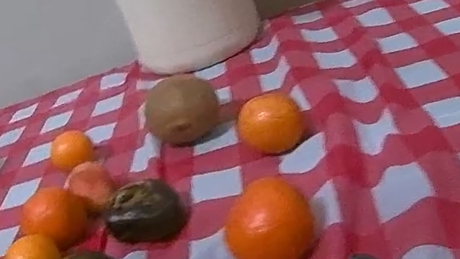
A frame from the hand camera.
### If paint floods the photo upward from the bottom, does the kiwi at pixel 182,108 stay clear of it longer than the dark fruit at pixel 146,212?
yes

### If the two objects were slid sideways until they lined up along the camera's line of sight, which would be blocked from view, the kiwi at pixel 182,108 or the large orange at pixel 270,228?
the kiwi

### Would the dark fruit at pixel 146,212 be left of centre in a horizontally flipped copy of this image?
no

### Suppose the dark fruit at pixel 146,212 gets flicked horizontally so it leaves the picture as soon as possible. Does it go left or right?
left

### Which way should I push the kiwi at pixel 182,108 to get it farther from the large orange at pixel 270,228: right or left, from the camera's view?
left

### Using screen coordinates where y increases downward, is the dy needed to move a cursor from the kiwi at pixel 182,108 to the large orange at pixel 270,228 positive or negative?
positive

